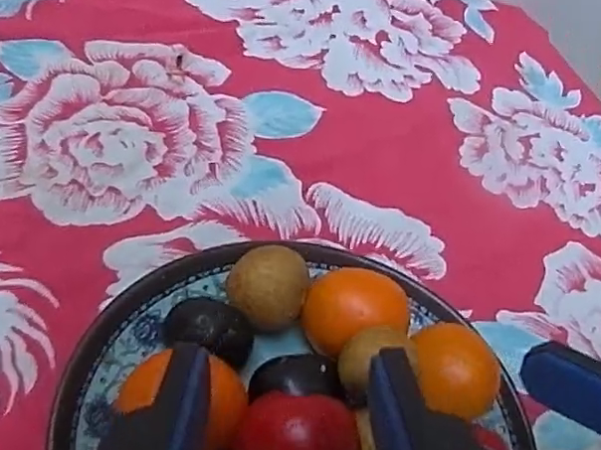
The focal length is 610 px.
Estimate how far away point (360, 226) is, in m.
0.243
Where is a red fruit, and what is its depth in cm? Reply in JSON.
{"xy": [297, 449], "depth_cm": 13.2}
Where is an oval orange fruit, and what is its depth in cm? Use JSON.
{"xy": [346, 301], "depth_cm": 18.1}
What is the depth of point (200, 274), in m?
0.194
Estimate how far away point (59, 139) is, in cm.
23.4
